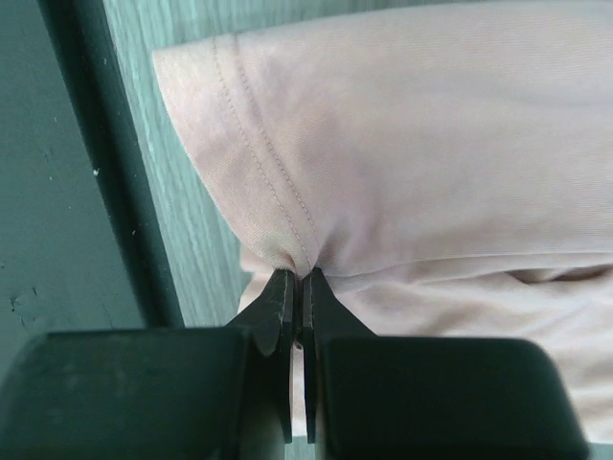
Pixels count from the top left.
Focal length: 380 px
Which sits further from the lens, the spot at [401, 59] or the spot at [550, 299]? spot at [550, 299]
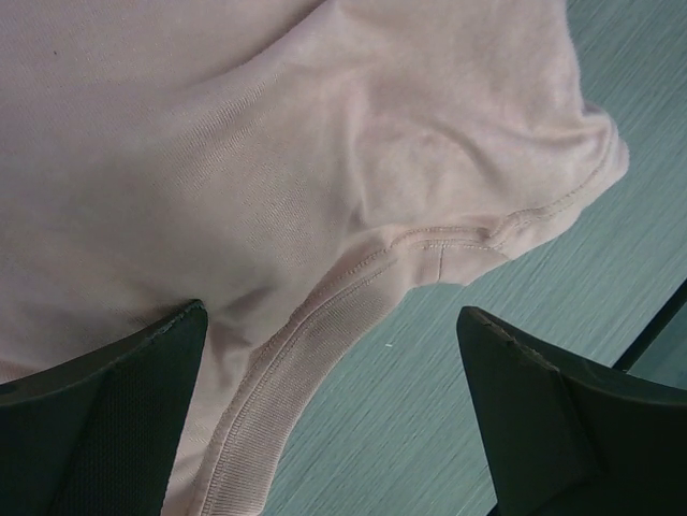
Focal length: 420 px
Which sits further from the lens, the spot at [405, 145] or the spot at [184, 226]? spot at [405, 145]
